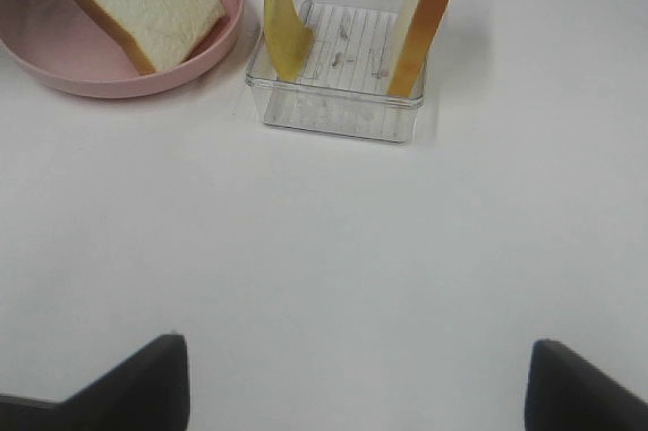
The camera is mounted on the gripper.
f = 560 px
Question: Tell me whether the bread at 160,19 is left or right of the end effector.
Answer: left

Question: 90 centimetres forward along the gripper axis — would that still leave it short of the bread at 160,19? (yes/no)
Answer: no

